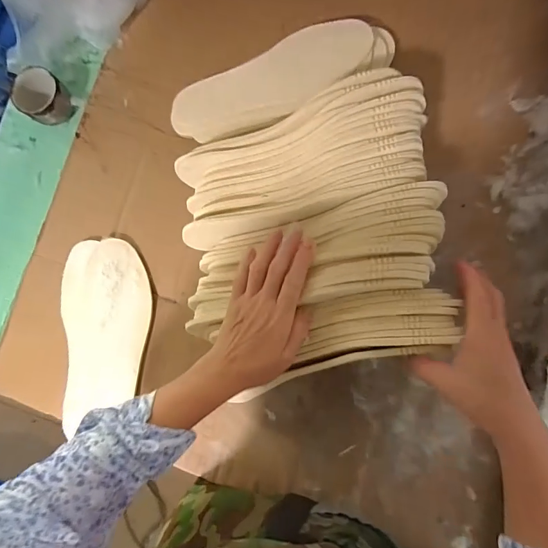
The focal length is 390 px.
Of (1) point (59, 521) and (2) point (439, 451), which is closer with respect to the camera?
(1) point (59, 521)

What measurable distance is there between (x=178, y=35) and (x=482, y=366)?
0.551 metres

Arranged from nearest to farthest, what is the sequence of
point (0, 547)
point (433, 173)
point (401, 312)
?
point (0, 547) < point (401, 312) < point (433, 173)

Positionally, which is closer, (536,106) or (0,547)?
(0,547)

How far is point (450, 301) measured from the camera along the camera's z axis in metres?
0.361

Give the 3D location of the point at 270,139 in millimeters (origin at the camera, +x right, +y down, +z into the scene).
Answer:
(-3, -145, 418)

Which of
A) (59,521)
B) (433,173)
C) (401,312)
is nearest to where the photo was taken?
(59,521)

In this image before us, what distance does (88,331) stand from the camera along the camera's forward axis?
0.483m

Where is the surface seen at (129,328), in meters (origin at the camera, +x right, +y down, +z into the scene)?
(-0.180, 0.068, 0.483)

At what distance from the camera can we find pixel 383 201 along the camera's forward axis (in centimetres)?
37.8

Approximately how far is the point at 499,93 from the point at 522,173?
101mm

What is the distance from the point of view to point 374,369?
44.4cm

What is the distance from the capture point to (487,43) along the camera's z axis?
1.531 ft

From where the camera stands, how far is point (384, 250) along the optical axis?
0.350 meters

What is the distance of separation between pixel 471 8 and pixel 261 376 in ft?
1.659

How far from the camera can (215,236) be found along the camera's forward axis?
1.406ft

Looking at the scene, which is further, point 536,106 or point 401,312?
point 536,106

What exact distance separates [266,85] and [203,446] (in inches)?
17.35

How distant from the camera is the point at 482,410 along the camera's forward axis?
0.312 metres

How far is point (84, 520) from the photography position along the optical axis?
0.304 m

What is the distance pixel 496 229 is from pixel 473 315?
0.150 m

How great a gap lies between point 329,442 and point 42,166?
0.521 meters

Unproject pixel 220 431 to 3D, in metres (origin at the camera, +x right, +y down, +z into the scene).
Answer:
(-0.064, 0.191, 0.468)
